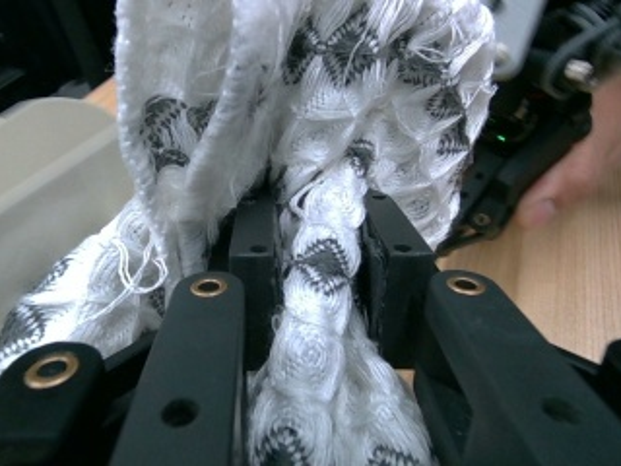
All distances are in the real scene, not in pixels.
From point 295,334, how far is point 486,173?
13.6 centimetres

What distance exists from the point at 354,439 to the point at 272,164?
0.06 metres

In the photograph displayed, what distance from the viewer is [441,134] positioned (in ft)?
0.34

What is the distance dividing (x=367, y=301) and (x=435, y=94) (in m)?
0.05

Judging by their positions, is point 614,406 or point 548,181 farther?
point 548,181

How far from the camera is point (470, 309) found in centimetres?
6.9

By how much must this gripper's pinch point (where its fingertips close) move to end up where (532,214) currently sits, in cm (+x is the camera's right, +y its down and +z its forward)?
(8.9, -1.0, 6.8)

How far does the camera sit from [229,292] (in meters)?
0.07

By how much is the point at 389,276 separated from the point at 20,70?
1.83 m

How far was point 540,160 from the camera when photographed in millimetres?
171

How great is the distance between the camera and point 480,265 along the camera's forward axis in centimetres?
25.6

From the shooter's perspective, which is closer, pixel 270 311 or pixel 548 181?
pixel 270 311

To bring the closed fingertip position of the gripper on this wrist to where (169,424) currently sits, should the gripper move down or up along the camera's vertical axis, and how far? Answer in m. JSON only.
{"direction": "down", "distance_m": 0.021}

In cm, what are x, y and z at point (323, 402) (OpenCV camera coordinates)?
(0.2, 2.8, 7.0)

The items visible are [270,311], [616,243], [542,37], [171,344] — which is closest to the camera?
[171,344]

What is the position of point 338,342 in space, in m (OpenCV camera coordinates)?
(0.005, 0.020, 0.077)

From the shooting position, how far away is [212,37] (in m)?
0.08

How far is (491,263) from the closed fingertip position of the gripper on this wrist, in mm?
178

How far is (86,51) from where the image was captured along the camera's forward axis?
131.4 centimetres

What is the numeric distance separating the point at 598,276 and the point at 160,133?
0.817 ft

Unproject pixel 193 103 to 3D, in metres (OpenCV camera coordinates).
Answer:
(-0.023, -0.026, 0.082)

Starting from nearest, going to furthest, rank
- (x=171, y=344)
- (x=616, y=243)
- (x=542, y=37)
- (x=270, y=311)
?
1. (x=171, y=344)
2. (x=270, y=311)
3. (x=542, y=37)
4. (x=616, y=243)

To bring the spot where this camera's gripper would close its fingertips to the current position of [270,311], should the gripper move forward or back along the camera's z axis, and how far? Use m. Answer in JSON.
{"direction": "back", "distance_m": 0.032}

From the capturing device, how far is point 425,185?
0.11 metres

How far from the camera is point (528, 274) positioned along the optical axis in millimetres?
247

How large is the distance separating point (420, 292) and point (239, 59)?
0.06 meters

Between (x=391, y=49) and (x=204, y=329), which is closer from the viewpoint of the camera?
(x=204, y=329)
